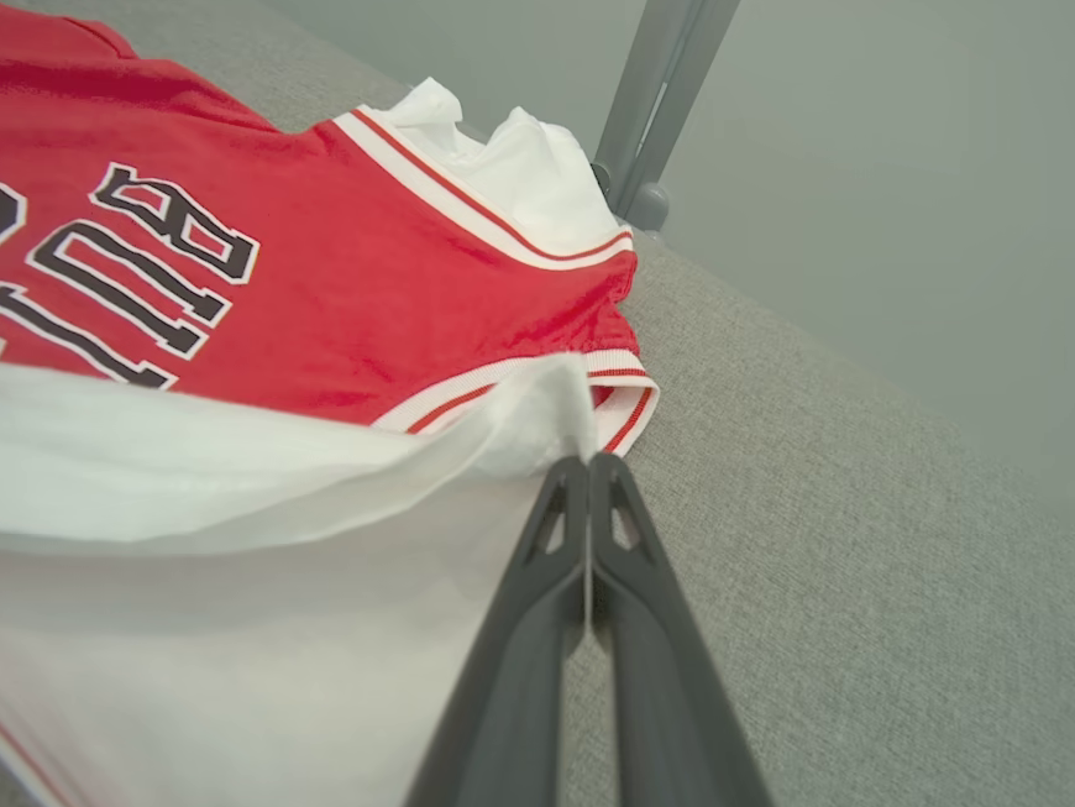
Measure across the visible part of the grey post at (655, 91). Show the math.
True size: about 7.4 cm
Opposite edges: (619, 79), (692, 104)
Apparent size = sqrt((692 - 619)^2 + (104 - 79)^2) = 77 px
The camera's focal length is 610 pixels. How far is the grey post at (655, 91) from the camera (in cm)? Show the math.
Depth = focal length * true size / apparent size = 610 * 7.4 / 77 = 58.6 cm
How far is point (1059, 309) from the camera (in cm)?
51.9
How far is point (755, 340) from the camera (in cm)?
31.1
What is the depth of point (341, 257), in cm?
23.4
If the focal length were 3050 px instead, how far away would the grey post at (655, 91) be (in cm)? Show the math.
Depth = focal length * true size / apparent size = 3050 * 7.4 / 77 = 293.1 cm
